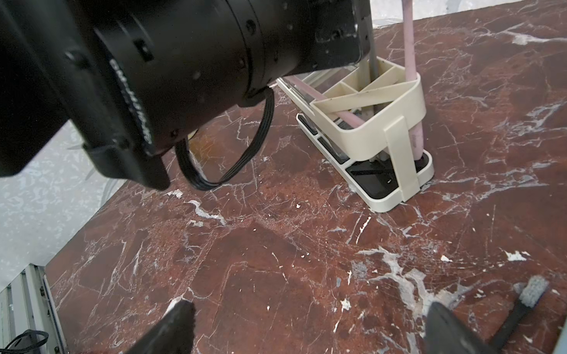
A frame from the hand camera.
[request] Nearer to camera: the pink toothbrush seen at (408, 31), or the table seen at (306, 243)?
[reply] The pink toothbrush
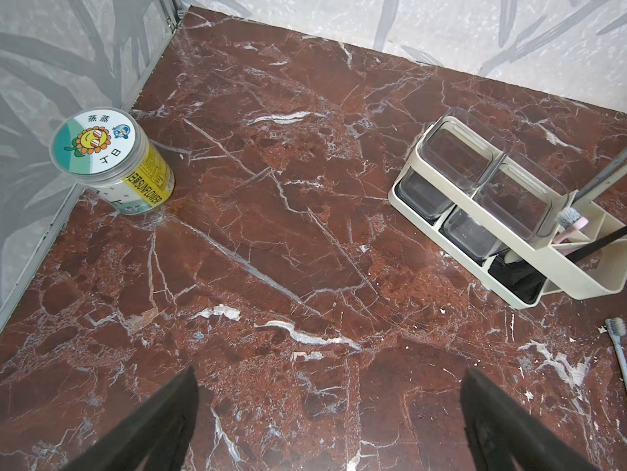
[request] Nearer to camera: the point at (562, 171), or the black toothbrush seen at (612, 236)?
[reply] The black toothbrush seen at (612, 236)
